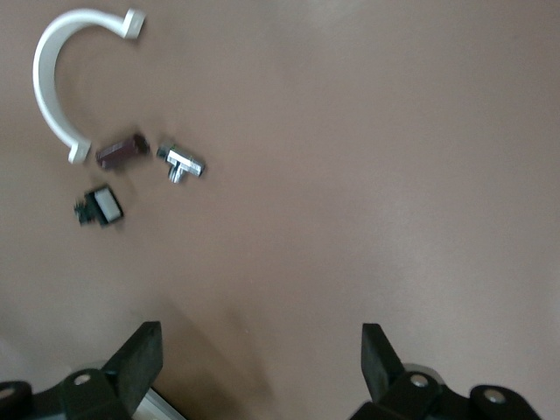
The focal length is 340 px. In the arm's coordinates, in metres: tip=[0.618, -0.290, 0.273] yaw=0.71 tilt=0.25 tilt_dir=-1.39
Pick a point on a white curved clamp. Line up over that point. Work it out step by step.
White curved clamp: at (73, 21)
Going straight down, the gripper lands at: (302, 198)
Gap right in the picture ~ -0.262 m
Gap up in the picture ~ 0.208 m
Picture right, in the arm's axes = (cos(yaw), sin(yaw)) = (cos(0.71), sin(0.71)) = (0.758, 0.652)
Picture up, in the arm's axes = (-sin(yaw), cos(yaw)) = (-0.652, 0.758)
Move = gap right * picture right + gap up * picture up = -0.262 * (0.758, 0.652) + 0.208 * (-0.652, 0.758) = (-0.334, -0.013) m
Goal = tip + move = (0.618, -0.290) + (-0.334, -0.013) = (0.284, -0.303) m
Distance to move = sqrt((-0.334)**2 + (-0.013)**2) = 0.334 m
Already lined up (within 0.02 m)? 0.334 >= 0.02, so no
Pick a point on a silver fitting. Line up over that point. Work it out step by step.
Silver fitting: at (181, 161)
Going straight down, the gripper lands at: (302, 198)
Gap right in the picture ~ -0.145 m
Gap up in the picture ~ 0.049 m
Picture right, in the arm's axes = (cos(yaw), sin(yaw)) = (cos(0.71), sin(0.71)) = (0.758, 0.652)
Picture up, in the arm's axes = (-sin(yaw), cos(yaw)) = (-0.652, 0.758)
Move = gap right * picture right + gap up * picture up = -0.145 * (0.758, 0.652) + 0.049 * (-0.652, 0.758) = (-0.142, -0.057) m
Goal = tip + move = (0.618, -0.290) + (-0.142, -0.057) = (0.476, -0.347) m
Distance to move = sqrt((-0.142)**2 + (-0.057)**2) = 0.153 m
Already lined up (within 0.02 m)? 0.153 >= 0.02, so no
